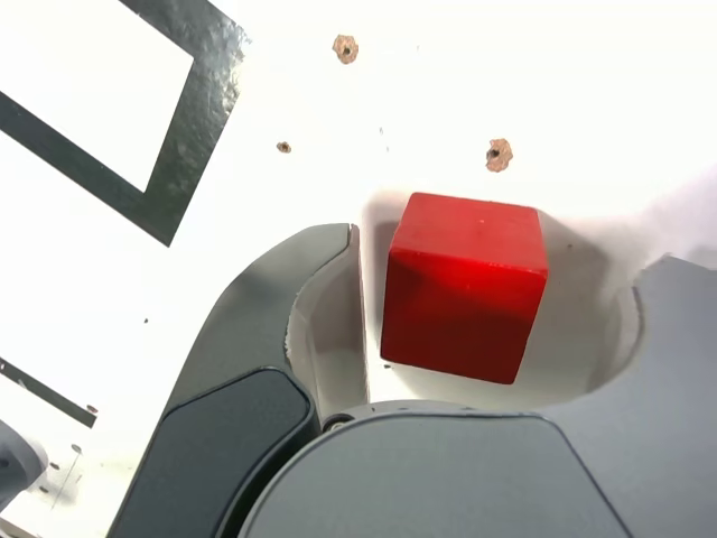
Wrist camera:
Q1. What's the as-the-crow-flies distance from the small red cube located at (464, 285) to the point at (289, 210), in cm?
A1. About 8 centimeters.

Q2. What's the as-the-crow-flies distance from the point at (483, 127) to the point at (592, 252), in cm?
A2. About 5 centimeters.

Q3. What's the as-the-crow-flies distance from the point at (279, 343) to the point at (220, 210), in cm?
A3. About 11 centimeters.

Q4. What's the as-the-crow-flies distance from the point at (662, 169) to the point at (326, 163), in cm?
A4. About 10 centimeters.

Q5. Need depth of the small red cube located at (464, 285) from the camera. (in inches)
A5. About 4 inches.

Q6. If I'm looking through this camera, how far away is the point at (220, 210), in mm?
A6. About 170 millimeters.

